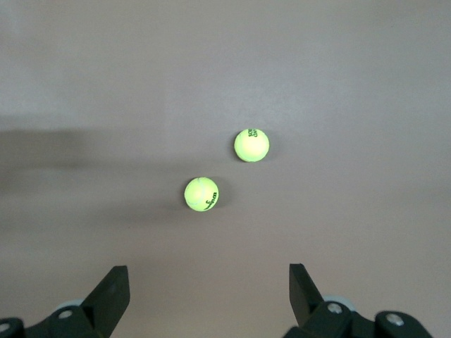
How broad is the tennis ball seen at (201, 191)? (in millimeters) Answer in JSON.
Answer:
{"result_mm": 66}
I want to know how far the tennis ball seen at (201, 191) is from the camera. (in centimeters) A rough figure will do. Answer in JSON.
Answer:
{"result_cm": 52}
